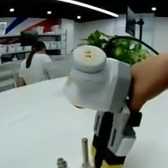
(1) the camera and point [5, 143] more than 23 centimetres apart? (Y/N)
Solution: Y.
